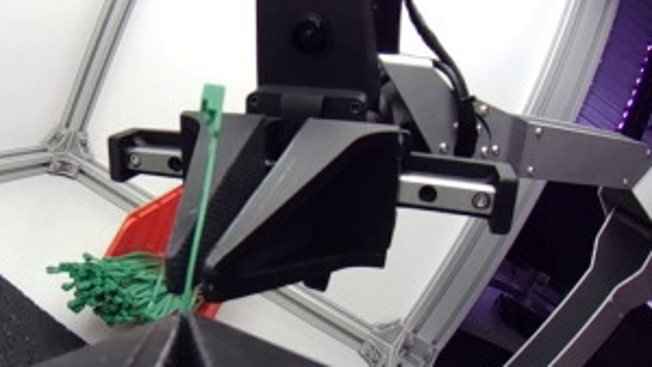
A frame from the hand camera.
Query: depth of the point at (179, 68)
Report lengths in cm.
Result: Roughly 81.0 cm.
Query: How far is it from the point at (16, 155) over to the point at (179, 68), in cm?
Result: Roughly 32.3 cm.
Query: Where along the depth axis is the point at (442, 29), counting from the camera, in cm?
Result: Roughly 73.7 cm.
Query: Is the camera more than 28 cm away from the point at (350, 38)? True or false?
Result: False.
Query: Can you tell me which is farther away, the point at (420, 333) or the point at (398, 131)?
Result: The point at (420, 333).
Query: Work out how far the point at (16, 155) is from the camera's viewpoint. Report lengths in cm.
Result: Roughly 70.8 cm.
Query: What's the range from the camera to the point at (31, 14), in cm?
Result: Roughly 62.3 cm.
